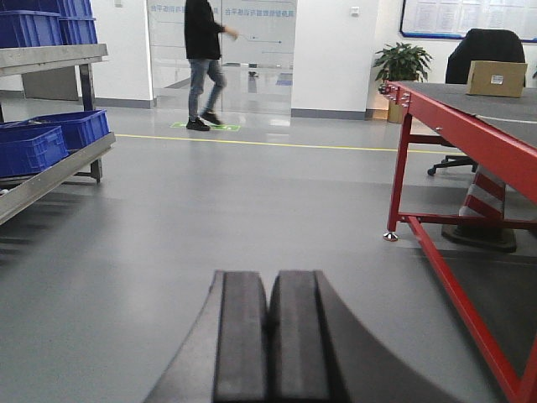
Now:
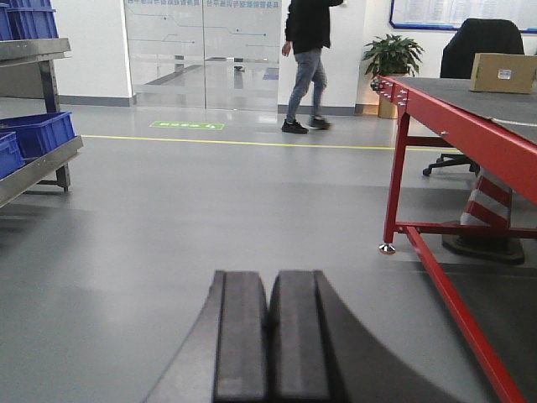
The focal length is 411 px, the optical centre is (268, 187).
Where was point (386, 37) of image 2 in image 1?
[396, 45]
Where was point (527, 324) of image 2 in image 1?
[514, 301]
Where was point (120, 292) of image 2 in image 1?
[153, 266]
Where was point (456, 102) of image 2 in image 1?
[450, 102]
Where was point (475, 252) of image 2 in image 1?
[471, 241]
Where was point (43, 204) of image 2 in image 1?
[79, 193]
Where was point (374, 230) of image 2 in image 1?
[380, 221]
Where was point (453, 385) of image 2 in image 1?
[443, 346]
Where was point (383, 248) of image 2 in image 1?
[387, 236]
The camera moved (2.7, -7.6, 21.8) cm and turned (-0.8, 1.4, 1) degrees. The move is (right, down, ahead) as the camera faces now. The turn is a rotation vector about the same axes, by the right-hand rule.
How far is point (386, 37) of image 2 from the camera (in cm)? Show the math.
In image 1: (396, 45)
Lens distortion: small
Corrected for the turn = (396, 45) rotated by (0.8, -1.4, -1) degrees = (383, 37)
Shift in x = 383 - 386 = -3 px, too small to triangulate
Estimated depth ~ 497.7 cm
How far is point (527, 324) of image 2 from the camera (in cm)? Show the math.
In image 1: (514, 301)
Lens distortion: small
Corrected for the turn = (514, 301) rotated by (0.8, -1.4, -1) degrees = (502, 289)
Shift in y = 289 - 324 = -35 px
Pixels from centre = 289 - 187 = 102 px
Depth = (focal length * move down - pixels from centre * move ahead) / shift = (411 * (-7.6) - 102 * 21.8) / (-35) = (-3123.6 - 2223.6) / (-35) = -5347.2 / (-35) = 152.8 cm
